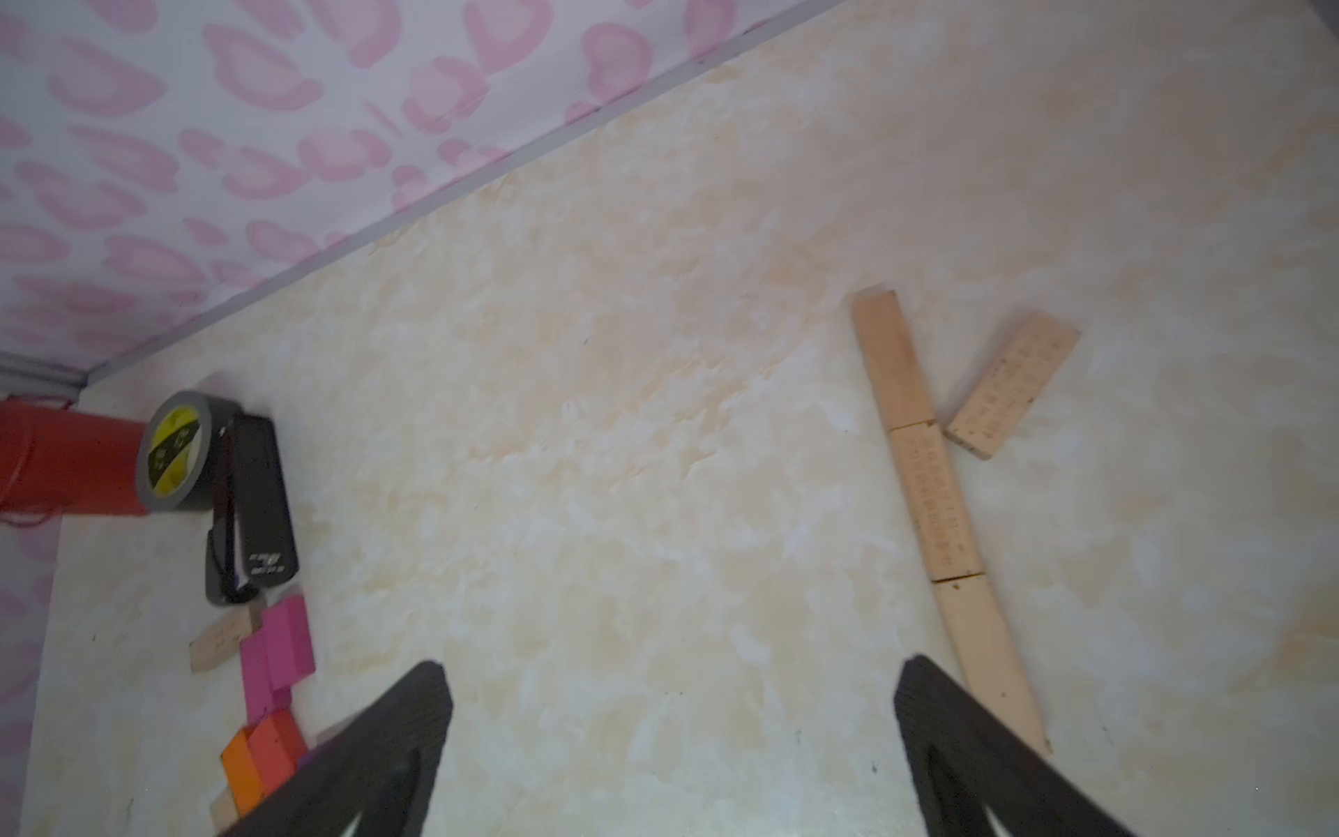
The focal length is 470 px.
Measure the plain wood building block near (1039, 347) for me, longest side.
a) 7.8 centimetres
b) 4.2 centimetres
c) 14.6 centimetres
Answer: a
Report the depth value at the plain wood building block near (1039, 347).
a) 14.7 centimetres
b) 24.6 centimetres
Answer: b
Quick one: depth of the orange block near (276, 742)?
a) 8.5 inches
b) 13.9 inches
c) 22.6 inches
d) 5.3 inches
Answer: b
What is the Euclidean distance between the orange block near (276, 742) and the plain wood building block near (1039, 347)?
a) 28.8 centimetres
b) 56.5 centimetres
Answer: b
